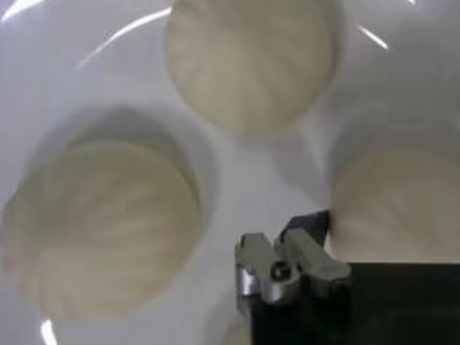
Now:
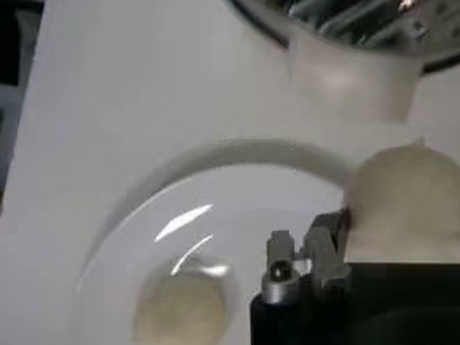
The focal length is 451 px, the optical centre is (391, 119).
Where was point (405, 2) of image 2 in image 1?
out of view
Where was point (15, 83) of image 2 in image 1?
out of view
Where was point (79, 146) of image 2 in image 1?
out of view
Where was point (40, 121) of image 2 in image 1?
out of view
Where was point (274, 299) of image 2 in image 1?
on the gripper
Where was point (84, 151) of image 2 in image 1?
out of view
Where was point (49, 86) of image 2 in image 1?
out of view
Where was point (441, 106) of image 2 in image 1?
out of view
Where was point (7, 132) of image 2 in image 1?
out of view
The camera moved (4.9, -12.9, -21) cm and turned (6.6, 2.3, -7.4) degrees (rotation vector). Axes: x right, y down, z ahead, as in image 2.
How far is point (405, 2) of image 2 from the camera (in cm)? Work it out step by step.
Match in image 1: out of view, so can't triangulate
Depth by eye ≈ 35.4 cm
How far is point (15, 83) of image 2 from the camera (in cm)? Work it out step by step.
Match in image 1: out of view, so can't triangulate
Depth by eye ≈ 88.0 cm
